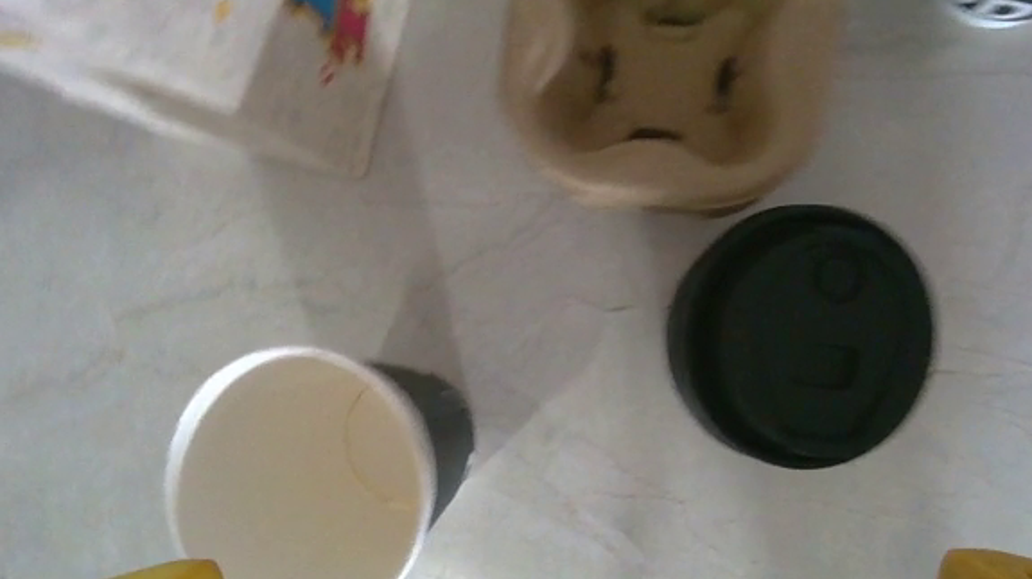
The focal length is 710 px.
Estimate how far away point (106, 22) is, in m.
0.173
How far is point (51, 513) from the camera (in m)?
0.349
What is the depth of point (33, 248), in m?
0.351
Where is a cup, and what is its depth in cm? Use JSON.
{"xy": [307, 481], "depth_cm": 29.3}
